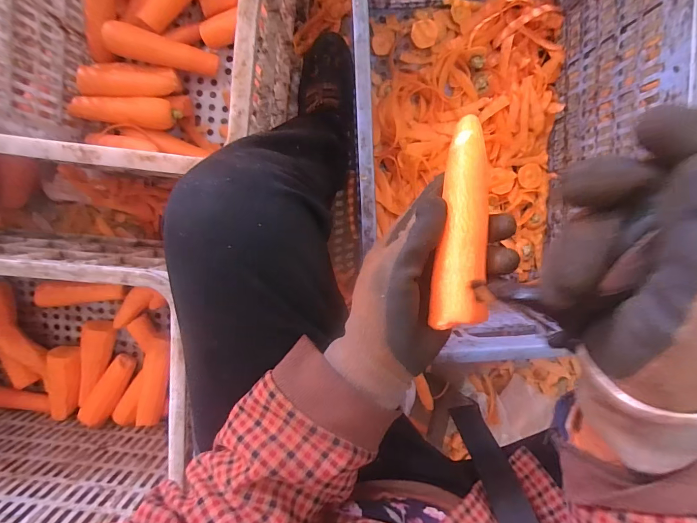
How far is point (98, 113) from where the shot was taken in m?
0.526

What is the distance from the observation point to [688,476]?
188 millimetres

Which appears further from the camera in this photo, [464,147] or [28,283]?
[28,283]

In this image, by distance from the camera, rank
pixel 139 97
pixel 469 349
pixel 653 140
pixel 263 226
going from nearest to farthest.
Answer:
pixel 653 140
pixel 263 226
pixel 469 349
pixel 139 97

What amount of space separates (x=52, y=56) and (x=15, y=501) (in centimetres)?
59.6

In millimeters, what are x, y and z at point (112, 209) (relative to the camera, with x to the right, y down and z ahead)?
(-405, -90, 631)

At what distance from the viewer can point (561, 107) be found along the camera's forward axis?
0.566 m

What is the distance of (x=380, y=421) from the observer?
0.828 ft

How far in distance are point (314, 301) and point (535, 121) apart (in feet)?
1.686

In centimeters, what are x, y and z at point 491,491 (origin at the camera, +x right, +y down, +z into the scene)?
(12.3, 19.8, 31.6)

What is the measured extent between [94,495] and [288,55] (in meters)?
0.668

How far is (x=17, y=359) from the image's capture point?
61.9 centimetres

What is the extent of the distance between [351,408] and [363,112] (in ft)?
0.935

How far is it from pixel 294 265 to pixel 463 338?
266 mm

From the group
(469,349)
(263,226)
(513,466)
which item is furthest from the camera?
(469,349)

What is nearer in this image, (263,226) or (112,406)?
(263,226)

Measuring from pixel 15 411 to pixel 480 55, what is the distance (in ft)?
3.306

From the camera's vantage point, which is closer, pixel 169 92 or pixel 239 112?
pixel 239 112

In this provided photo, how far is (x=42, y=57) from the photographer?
495 mm

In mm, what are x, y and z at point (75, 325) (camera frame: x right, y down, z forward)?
(-488, 115, 657)

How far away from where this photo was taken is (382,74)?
61.4 cm

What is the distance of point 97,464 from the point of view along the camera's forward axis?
21.65 inches

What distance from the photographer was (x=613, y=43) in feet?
1.534
